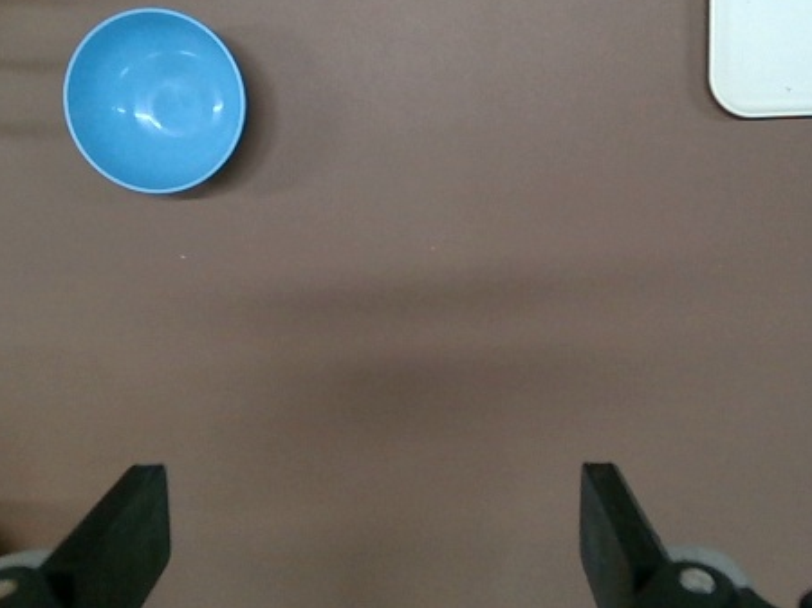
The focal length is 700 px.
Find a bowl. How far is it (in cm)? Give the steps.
Position in the image: (152, 89)
Endpoints: (112, 17), (196, 185)
Apparent size = √((196 − 112)² + (185 − 17)²) = 188 px
True size ≈ 13.5 cm
Distance = focal length × true size ÷ apparent size = 700 × 13.5 ÷ 188 = 50.3 cm
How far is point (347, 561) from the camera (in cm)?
59.9
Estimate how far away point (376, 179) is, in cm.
56.2
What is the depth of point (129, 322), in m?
0.579
